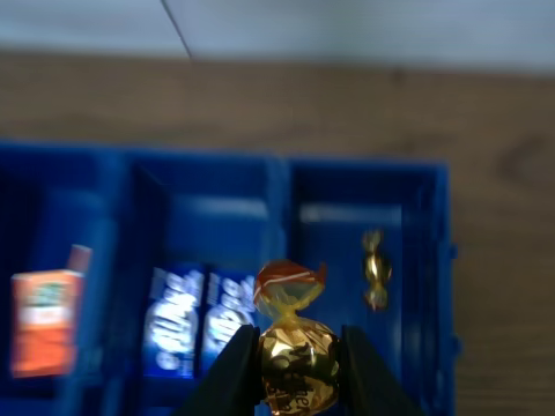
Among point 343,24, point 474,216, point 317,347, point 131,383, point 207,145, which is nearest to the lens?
point 317,347

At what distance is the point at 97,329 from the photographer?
0.691 feet

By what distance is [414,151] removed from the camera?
1.017 feet

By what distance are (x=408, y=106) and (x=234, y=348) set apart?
0.30 meters

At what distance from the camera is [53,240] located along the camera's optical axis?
0.991 ft

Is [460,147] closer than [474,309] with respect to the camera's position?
No

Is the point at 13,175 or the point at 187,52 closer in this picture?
the point at 13,175

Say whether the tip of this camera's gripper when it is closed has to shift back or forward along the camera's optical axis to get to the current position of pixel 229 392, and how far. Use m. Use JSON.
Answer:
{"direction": "back", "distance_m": 0.038}

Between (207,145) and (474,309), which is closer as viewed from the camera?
(474,309)

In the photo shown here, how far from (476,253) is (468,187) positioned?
0.05 m

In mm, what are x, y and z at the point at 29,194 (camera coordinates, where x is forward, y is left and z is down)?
(289, 180, -10)

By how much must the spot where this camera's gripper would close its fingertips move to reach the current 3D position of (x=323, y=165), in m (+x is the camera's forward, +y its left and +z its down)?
(0.128, -0.019, -0.057)

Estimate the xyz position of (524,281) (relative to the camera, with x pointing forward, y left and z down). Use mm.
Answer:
(276, -191, 57)

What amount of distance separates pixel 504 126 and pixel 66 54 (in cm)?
39.3

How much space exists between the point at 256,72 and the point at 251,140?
0.216ft

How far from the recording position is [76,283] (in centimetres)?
25.2

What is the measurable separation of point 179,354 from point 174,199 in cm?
11.3

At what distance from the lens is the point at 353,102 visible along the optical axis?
326 millimetres

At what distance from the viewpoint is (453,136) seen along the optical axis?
1.022 feet

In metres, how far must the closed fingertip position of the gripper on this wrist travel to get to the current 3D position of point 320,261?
0.19

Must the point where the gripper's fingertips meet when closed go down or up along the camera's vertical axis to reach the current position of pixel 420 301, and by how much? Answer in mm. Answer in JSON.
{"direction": "down", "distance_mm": 27}

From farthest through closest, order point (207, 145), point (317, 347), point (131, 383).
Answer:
point (207, 145)
point (131, 383)
point (317, 347)

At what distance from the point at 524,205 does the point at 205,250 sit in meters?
0.26

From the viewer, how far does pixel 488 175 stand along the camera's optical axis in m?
0.30

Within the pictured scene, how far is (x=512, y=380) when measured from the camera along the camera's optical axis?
10.19 inches

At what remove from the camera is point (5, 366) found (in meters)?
0.27

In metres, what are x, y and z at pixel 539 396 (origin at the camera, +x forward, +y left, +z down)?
(0.254, -0.188, 0.136)
